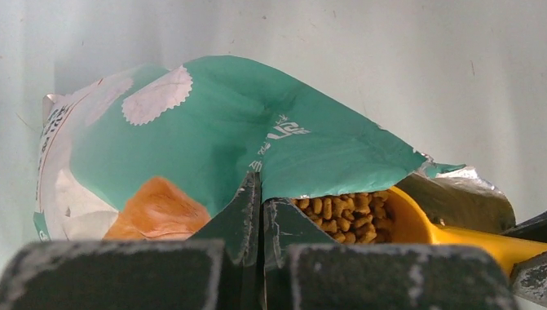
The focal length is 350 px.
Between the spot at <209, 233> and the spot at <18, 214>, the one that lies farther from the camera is the spot at <18, 214>.
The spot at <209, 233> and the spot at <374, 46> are 486 mm apart.
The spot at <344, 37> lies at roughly 498 mm from the camera.
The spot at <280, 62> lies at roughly 468 mm from the camera.
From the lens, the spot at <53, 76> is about 395 mm away.
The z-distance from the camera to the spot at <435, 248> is 36 mm.
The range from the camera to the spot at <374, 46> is 509 mm.
